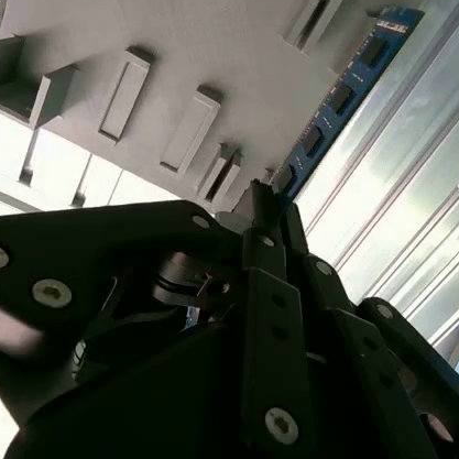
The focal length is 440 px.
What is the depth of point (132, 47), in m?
0.26
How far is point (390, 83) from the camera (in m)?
0.27
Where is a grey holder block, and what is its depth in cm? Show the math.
Pixel: (203, 108)
Endpoints: (170, 170), (209, 96)
Size in the image = sqrt((209 - 170)^2 + (170 - 96)^2) = 84 px
Physical size: about 5.5 cm
Depth = focal length * physical size / size in the image = 440 * 5.5 / 84 = 28.8 cm
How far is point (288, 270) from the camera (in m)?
0.13
